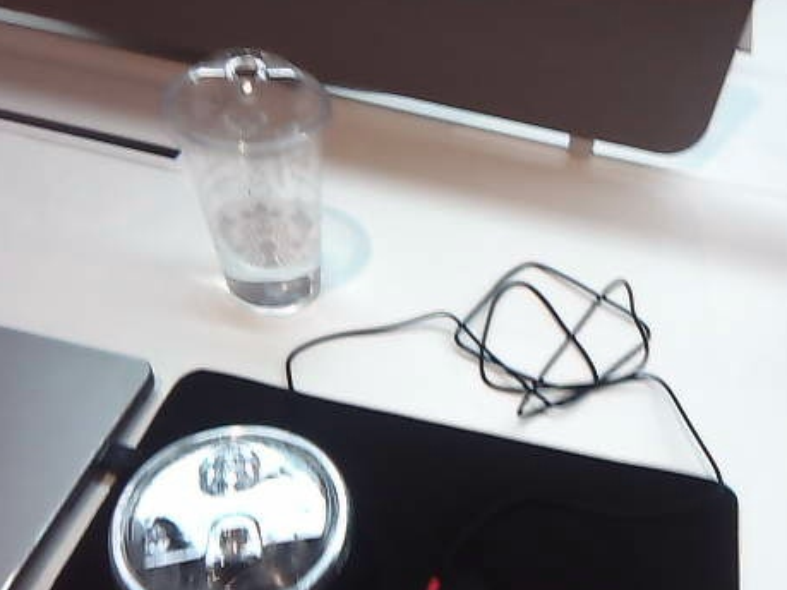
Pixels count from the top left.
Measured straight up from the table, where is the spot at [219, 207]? Approx. 9.4 centimeters.
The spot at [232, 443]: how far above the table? Approx. 11.2 centimeters.
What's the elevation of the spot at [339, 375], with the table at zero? Approx. 0.0 centimeters.
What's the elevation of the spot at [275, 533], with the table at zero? Approx. 10.6 centimeters.
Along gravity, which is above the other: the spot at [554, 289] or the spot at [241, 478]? The spot at [241, 478].
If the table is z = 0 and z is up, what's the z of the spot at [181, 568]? Approx. 10.5 centimeters.
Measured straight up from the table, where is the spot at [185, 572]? Approx. 10.5 centimeters.
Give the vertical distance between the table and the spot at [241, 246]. Approx. 6.5 centimeters.
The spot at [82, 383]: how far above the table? Approx. 2.1 centimeters.
